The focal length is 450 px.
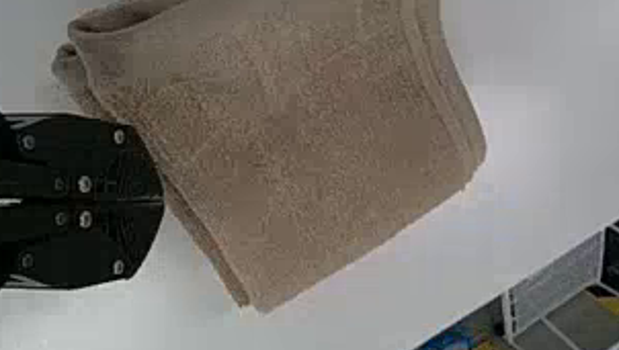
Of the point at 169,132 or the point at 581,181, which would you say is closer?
the point at 169,132

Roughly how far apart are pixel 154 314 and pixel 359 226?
0.502ft

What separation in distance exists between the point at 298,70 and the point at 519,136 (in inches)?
8.89

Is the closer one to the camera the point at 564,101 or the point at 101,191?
the point at 101,191

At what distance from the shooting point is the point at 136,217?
7.02 inches

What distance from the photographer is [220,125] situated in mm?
220

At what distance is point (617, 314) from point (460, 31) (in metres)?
2.243

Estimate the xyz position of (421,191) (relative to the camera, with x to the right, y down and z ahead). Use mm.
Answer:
(69, 10, 277)

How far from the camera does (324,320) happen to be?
365 mm

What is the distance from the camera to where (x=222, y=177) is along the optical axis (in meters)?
0.225

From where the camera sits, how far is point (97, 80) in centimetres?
19.3

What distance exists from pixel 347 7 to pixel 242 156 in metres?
0.094

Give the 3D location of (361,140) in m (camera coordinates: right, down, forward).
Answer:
(0.030, -0.020, 0.254)

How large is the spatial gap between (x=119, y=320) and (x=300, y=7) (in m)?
0.225

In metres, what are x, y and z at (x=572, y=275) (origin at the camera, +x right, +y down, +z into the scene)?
(1.191, 0.455, 1.972)

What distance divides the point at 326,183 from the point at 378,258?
0.446 ft

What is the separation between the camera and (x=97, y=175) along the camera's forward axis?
0.157 metres

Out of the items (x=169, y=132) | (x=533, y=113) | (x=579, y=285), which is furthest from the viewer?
(x=579, y=285)

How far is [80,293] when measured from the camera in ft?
0.888

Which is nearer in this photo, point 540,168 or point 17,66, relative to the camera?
point 17,66

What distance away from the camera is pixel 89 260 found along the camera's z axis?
15.1 cm

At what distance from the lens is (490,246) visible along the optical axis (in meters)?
0.411

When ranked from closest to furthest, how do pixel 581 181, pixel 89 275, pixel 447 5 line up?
1. pixel 89 275
2. pixel 447 5
3. pixel 581 181
